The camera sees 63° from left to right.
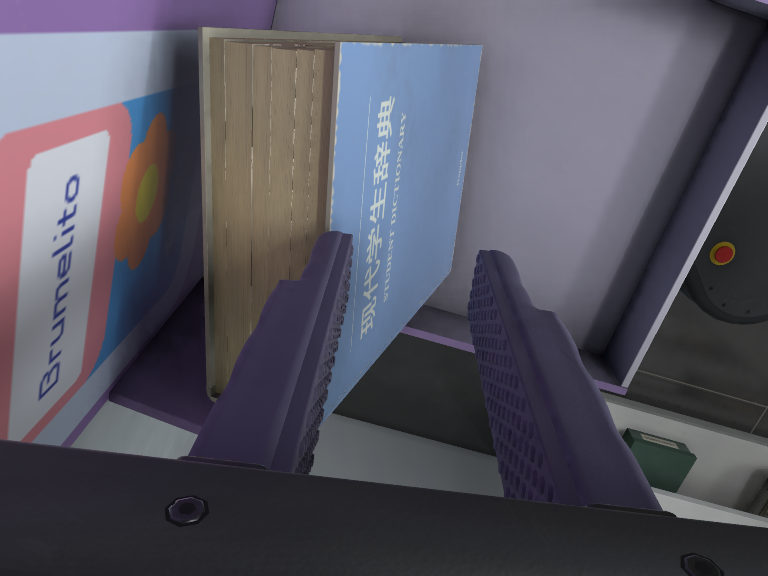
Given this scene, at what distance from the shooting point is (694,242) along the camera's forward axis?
368mm

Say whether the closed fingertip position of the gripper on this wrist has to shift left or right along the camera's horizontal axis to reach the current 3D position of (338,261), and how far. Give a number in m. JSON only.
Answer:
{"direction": "left", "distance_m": 0.022}

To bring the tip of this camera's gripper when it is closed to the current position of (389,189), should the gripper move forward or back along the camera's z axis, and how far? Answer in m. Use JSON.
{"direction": "forward", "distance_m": 0.046}

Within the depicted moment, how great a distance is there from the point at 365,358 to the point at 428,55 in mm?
132

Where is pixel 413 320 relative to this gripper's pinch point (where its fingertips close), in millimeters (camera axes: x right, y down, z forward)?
(10, 25, 196)

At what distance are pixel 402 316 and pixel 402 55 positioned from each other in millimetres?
130

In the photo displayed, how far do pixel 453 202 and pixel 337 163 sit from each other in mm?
177

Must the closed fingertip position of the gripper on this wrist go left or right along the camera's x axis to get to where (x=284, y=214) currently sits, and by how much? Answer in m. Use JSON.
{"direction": "left", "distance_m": 0.043}

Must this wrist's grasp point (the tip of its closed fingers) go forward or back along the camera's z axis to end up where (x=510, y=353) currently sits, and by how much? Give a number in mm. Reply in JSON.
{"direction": "back", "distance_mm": 67}

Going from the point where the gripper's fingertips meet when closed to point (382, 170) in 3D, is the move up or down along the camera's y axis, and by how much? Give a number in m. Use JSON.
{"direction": "up", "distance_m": 0.041}

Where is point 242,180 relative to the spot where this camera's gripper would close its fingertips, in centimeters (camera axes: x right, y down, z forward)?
(-5.8, -3.3, 0.8)

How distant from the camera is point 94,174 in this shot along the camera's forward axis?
0.18m

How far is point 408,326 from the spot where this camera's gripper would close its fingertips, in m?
0.19

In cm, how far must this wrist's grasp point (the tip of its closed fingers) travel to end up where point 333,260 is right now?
3.9

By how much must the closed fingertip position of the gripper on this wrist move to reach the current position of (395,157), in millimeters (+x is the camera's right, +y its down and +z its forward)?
(-4, -48, 44)

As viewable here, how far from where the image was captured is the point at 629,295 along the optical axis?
0.42 metres

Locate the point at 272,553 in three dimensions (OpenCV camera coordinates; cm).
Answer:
(-1.2, 2.8, 6.6)

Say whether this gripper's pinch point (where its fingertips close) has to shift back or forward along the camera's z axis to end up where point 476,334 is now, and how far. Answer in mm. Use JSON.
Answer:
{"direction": "back", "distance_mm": 19}

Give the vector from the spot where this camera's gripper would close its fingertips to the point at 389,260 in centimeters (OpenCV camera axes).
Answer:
(-0.7, -0.8, 6.7)

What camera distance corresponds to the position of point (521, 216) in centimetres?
40.5
